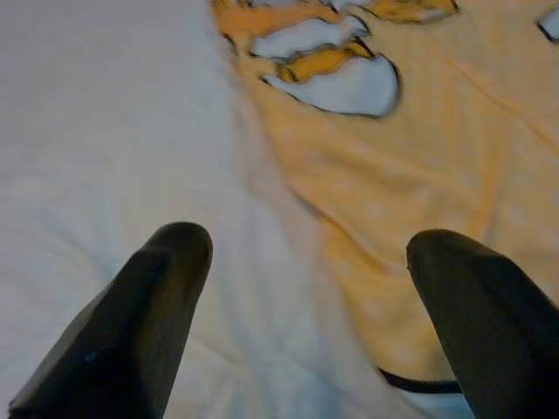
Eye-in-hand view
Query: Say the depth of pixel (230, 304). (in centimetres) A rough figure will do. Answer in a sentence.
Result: Pixel (230, 304) lies at roughly 23 centimetres from the camera.
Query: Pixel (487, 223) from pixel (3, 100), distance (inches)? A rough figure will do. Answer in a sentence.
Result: Taking depth into account, pixel (487, 223) and pixel (3, 100) are 23 inches apart.
